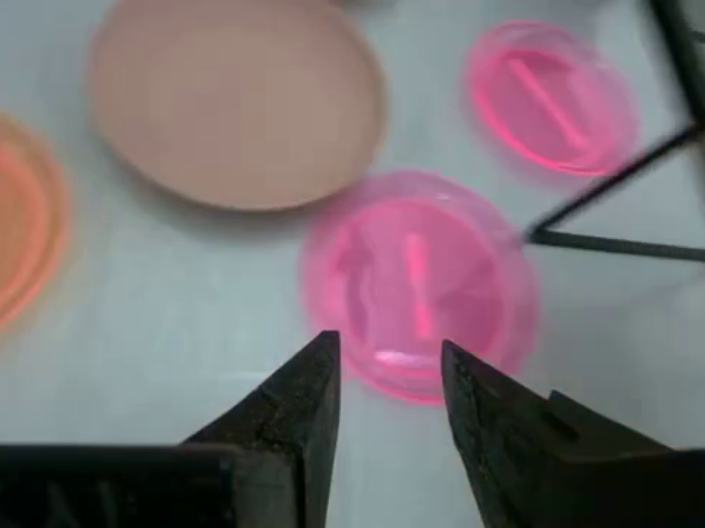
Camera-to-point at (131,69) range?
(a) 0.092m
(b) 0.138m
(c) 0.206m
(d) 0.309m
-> d
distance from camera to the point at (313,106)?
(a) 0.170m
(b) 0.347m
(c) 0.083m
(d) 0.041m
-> b
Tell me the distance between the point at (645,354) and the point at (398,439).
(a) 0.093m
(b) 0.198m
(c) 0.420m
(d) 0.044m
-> b
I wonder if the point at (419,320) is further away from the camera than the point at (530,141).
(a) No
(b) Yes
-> a
